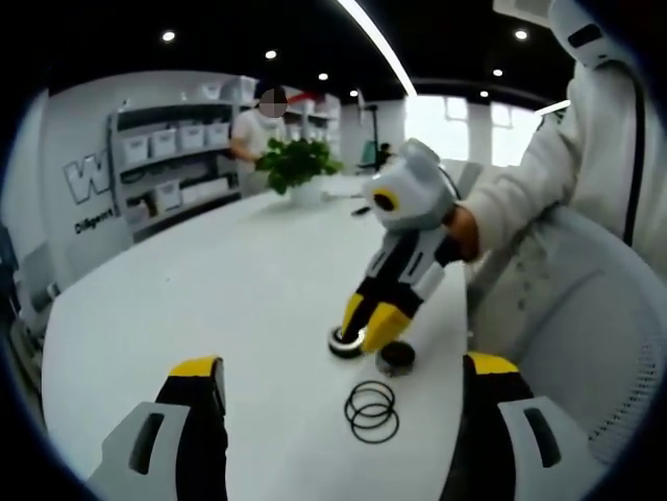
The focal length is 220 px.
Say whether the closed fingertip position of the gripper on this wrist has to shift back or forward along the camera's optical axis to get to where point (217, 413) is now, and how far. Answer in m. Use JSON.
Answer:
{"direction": "back", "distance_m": 0.057}

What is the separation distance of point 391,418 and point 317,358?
4.32 inches

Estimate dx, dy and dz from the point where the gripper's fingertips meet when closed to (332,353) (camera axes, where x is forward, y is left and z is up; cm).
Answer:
(12.8, 1.2, -5.5)

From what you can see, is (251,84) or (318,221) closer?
(318,221)

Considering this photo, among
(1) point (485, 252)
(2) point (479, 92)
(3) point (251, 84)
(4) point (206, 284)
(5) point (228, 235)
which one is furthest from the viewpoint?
(2) point (479, 92)

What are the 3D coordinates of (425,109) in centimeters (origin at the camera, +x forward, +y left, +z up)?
(416.0, -204.0, 350.0)

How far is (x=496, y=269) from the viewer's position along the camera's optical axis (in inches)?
11.57

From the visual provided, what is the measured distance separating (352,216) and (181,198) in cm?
218.3

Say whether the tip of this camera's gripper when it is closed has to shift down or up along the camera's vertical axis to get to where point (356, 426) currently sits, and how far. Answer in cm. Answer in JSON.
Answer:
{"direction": "down", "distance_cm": 9.6}

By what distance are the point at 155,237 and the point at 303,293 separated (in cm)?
89.0

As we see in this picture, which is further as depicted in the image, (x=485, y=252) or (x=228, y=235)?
(x=228, y=235)

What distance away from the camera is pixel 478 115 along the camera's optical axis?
364.9cm

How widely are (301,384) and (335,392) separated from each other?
3.7 cm

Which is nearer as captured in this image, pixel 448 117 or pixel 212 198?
pixel 212 198

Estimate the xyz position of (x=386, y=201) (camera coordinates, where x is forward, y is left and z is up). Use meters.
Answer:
(0.203, -0.044, 0.051)

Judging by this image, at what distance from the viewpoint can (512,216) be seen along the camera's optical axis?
219mm

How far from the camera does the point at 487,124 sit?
364.9 cm

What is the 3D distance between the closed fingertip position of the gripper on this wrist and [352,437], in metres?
0.11

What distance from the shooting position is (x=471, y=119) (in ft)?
12.40

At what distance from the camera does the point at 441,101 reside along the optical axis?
392.1 centimetres

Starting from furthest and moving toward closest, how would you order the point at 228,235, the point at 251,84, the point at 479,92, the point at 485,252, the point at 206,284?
the point at 479,92 > the point at 251,84 > the point at 228,235 > the point at 206,284 > the point at 485,252

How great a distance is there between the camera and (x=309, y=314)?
30.9 centimetres

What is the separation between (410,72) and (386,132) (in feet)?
5.61

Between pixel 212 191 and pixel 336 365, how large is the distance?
8.921 feet

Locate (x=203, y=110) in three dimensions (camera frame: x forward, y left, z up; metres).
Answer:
(1.732, 1.522, 1.632)

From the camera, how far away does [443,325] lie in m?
0.27

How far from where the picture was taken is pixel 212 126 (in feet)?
5.68
